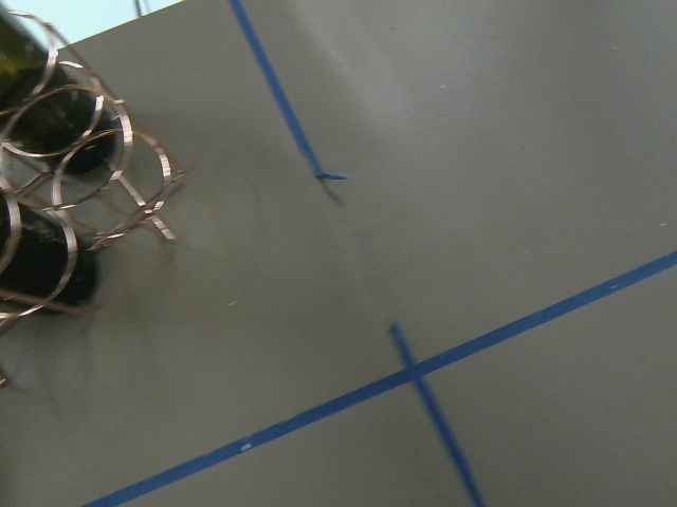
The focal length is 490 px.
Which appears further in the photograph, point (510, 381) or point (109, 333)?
point (109, 333)

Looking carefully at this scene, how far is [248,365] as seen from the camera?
0.367m

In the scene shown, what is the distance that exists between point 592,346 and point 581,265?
0.061m

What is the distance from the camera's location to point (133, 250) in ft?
1.302

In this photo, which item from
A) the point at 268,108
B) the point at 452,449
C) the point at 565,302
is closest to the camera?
the point at 452,449

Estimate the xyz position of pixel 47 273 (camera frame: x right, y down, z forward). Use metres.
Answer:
(-0.215, 0.012, 0.362)

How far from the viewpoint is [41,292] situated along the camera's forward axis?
1.193 ft

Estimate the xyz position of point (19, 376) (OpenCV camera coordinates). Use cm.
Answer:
(-24.4, 9.2, 37.4)

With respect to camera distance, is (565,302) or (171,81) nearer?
(565,302)

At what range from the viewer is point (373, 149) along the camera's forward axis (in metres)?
0.411

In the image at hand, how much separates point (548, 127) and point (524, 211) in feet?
0.261

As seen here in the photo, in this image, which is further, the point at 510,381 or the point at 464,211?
the point at 464,211

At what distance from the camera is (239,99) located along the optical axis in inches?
17.02

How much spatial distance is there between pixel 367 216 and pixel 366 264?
0.133 feet

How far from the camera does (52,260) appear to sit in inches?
14.34

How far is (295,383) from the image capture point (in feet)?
1.186

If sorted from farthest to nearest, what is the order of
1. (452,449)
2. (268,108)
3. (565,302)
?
(268,108), (565,302), (452,449)

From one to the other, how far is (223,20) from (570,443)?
456 mm

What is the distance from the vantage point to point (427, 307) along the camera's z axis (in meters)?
0.372

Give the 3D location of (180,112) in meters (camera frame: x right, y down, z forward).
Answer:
(-0.139, -0.127, 0.432)

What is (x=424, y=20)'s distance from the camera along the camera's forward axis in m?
0.444

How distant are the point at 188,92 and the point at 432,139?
0.218m

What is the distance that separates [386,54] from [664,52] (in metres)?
0.239
